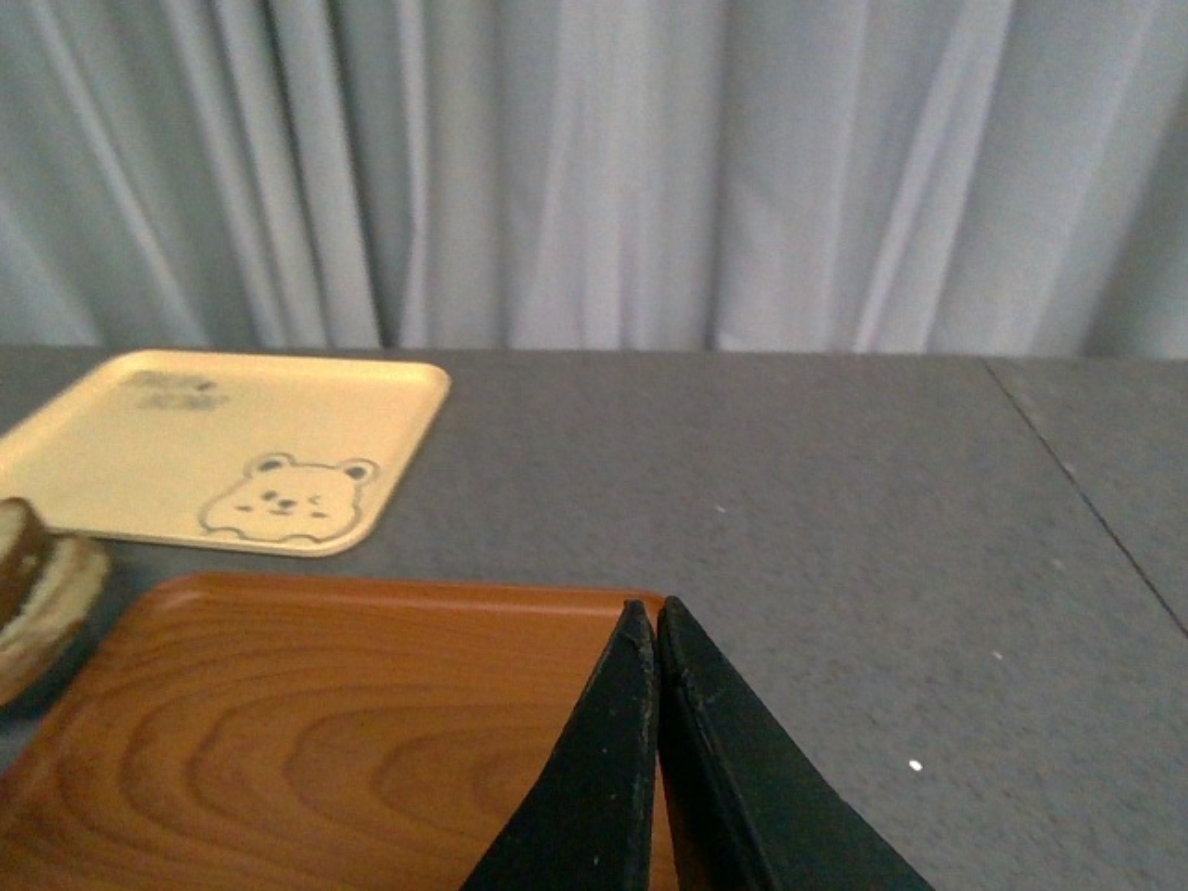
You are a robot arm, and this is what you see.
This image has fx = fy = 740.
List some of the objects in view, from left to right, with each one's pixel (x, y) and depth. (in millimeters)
1. bread slice: [25, 541], 342 mm
2. bread slice: [58, 604], 330 mm
3. brown wooden tray: [229, 732], 345 mm
4. yellow bear tray: [288, 455], 530 mm
5. gray curtain: [1010, 177], 538 mm

